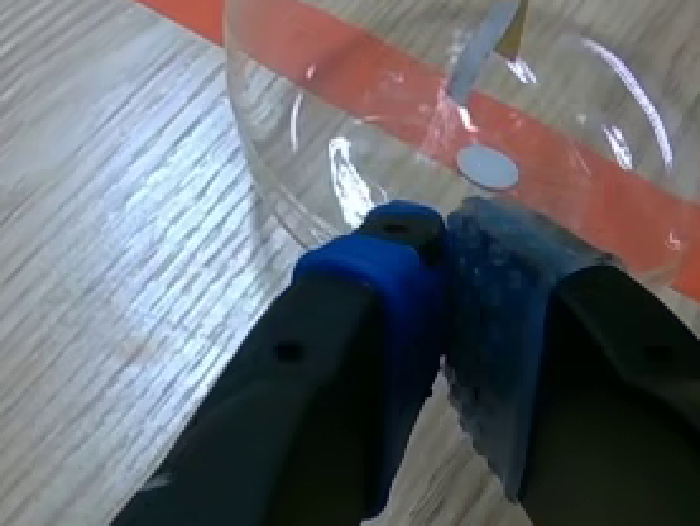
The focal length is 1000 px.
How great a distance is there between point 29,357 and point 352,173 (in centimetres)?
6.6

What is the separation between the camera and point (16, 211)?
18.5 centimetres

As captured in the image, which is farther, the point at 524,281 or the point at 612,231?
the point at 612,231

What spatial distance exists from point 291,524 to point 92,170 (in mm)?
126

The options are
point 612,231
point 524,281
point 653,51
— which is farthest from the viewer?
point 653,51

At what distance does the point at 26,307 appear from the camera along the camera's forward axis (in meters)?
0.174

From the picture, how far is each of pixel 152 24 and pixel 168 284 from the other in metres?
0.064

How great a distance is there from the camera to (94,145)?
0.633 feet

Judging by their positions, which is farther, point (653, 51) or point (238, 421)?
point (653, 51)

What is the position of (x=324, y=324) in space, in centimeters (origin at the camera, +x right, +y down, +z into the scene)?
(-0.2, 0.6, 9.8)

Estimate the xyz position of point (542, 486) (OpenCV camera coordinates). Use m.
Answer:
(0.021, 0.024, 0.109)

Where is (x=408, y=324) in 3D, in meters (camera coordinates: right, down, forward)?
(0.007, 0.007, 0.113)

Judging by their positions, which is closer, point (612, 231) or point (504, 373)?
point (504, 373)

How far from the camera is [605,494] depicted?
9.4 cm

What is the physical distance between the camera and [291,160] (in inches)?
7.50

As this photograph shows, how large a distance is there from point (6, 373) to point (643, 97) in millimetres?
133

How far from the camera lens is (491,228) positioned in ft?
0.384

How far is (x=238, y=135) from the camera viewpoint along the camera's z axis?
194 mm

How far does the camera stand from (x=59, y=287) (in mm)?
177

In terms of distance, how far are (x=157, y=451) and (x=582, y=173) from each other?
3.71 inches

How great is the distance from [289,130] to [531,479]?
0.332 ft

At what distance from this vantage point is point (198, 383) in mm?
168

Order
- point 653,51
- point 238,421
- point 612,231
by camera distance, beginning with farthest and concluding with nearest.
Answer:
1. point 653,51
2. point 612,231
3. point 238,421
